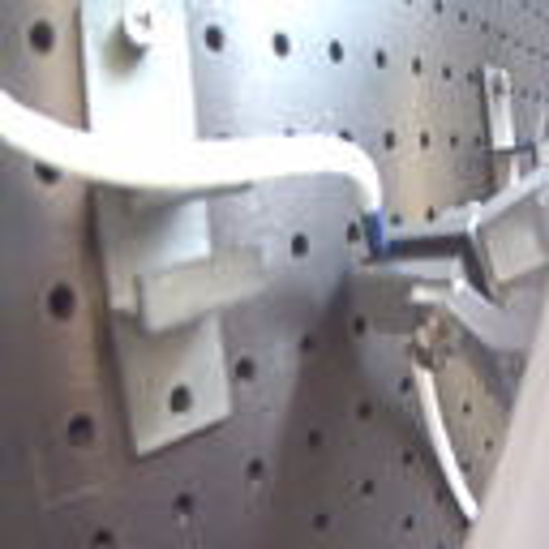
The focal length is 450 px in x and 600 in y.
Input: Is the point at (147, 491) or the point at (379, 87) the nearer one?
Output: The point at (147, 491).
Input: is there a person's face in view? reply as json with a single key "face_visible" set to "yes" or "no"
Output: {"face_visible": "no"}
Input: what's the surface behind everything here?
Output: a metal panel with rows of holes
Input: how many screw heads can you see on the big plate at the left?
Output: just one
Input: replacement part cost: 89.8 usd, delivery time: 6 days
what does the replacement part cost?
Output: 89.8 usd
